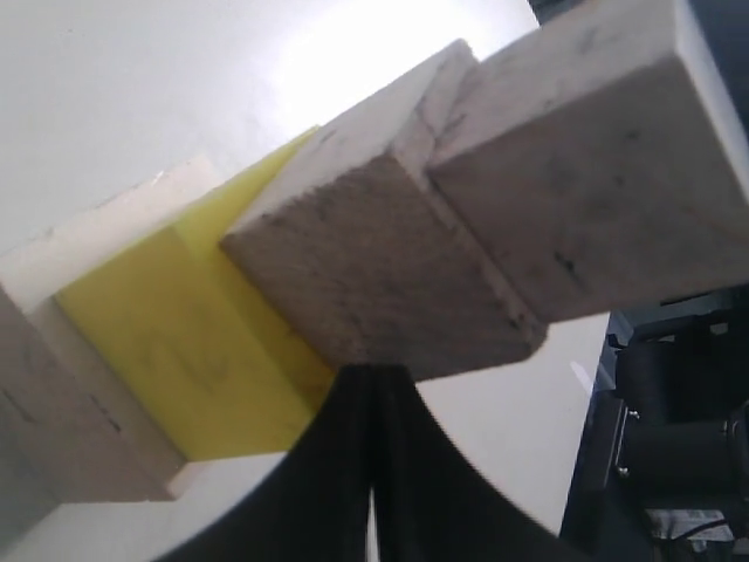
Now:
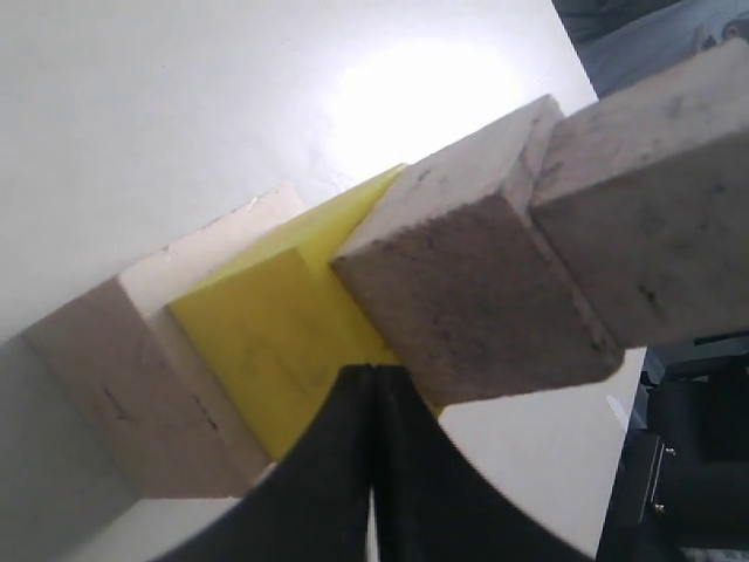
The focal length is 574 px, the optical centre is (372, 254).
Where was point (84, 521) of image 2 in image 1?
out of view
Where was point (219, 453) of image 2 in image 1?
[128, 456]
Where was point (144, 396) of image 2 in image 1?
[41, 397]
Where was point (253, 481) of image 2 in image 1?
[168, 484]
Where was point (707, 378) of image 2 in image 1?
[673, 338]
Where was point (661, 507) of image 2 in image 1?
[625, 470]
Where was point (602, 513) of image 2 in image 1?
[567, 479]
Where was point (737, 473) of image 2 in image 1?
[699, 433]
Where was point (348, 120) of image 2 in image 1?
[289, 87]
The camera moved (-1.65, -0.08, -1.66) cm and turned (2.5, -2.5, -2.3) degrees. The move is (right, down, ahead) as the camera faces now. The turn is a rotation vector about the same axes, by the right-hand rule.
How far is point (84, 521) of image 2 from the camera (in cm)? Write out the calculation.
In image 1: out of view, so can't triangulate
Depth ≈ 21.1 cm
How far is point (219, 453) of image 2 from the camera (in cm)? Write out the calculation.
In image 1: (128, 456)
Lens distortion: small
Without the rotation = (128, 456) rotated by (-2.5, 2.5, 2.3) degrees = (145, 471)
Disparity in x = 145 - 219 = -74 px
Pixels from centre = 145 - 372 = -227 px
Depth = (focal length · move right - pixels from centre · move ahead) / disparity = (574 · (-1.65) - (-227) · (-1.66)) / (-74) = (-947.1 - 376.82) / (-74) = -1323.92 / (-74) = 17.9 cm
